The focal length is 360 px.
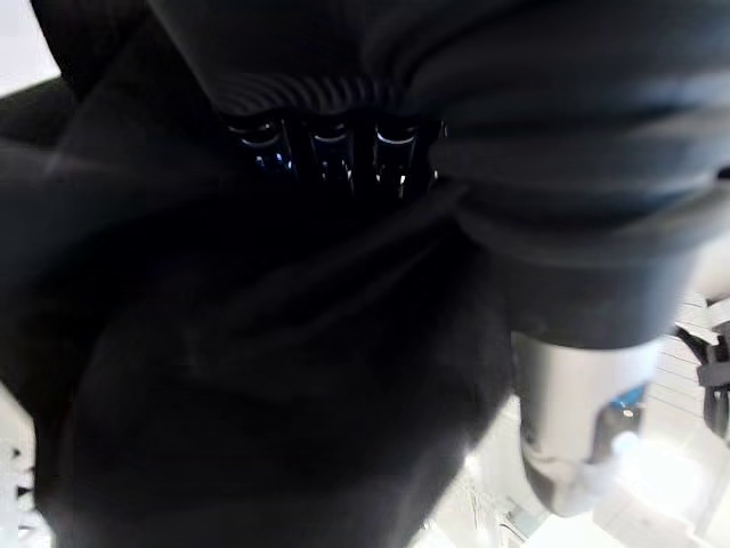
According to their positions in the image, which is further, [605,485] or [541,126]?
[605,485]

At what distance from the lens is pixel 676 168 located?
0.063 m

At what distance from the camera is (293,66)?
0.305ft

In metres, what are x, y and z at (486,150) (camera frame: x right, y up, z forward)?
(0.025, 0.031, 0.077)

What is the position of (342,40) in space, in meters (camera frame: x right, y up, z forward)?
(-0.007, 0.059, 0.083)

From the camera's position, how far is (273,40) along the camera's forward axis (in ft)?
0.286

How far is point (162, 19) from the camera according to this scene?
83 mm

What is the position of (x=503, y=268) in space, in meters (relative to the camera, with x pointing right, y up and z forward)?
(0.033, 0.007, 0.090)

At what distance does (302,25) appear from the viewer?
81mm

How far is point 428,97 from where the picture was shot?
0.078 meters

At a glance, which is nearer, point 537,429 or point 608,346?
point 608,346

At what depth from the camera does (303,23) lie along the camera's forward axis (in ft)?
0.263

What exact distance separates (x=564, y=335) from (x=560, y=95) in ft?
0.175

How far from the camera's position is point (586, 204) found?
71 mm

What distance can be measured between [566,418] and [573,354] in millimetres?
29

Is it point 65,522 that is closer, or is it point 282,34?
point 282,34

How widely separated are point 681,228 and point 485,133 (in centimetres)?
4.2

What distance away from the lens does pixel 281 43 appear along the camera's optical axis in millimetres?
88

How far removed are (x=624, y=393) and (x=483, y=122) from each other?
0.255 ft

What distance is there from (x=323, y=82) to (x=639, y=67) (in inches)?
2.80
